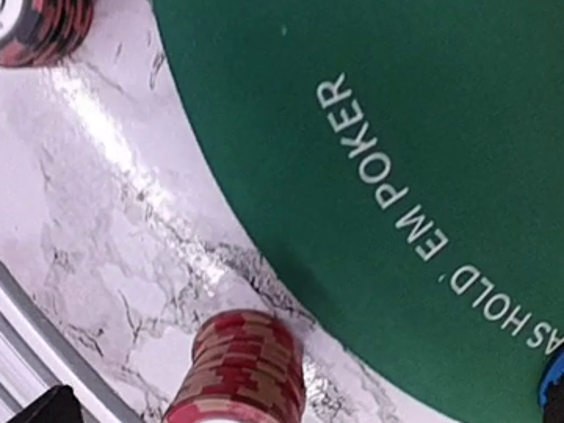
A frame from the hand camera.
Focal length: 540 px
(1) Is point [285, 36] at less than 40 cm from the camera?
Solution: Yes.
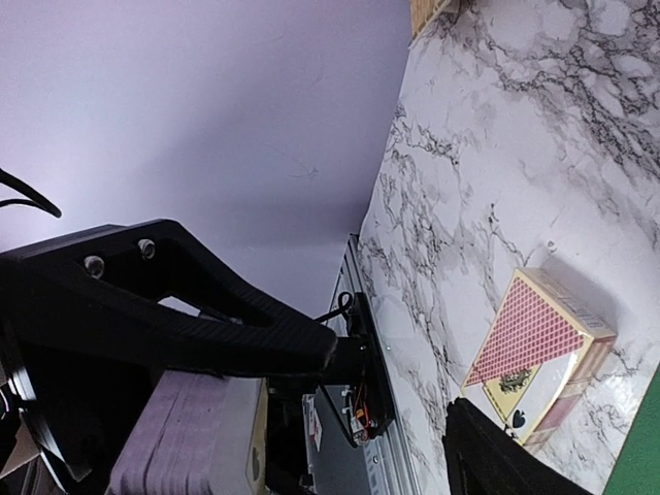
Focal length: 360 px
(2) Is point [546, 319] at less than 30 cm from the camera?
Solution: Yes.
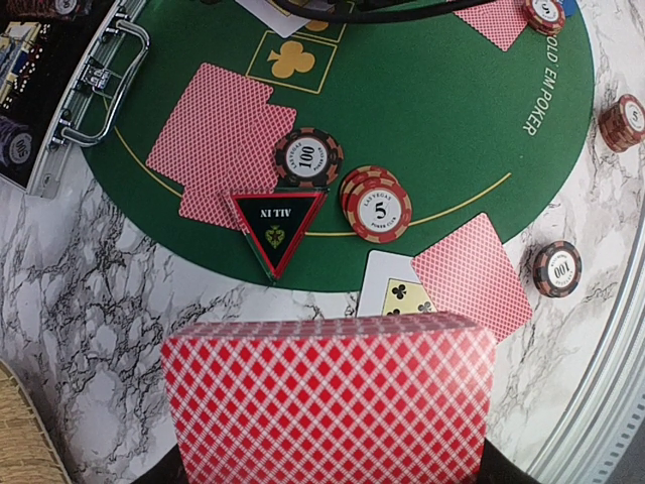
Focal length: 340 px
(3) Is point [460, 52] at less than 36 cm from the camera?
Solution: Yes.
